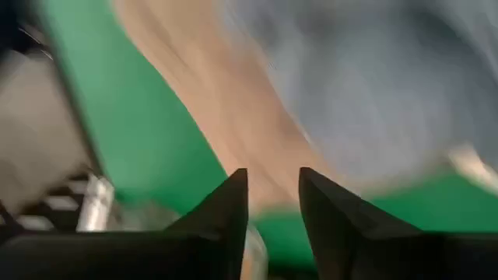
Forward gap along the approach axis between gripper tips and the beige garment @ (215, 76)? 121 mm
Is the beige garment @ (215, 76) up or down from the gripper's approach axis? Up
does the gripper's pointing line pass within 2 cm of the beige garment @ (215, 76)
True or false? False
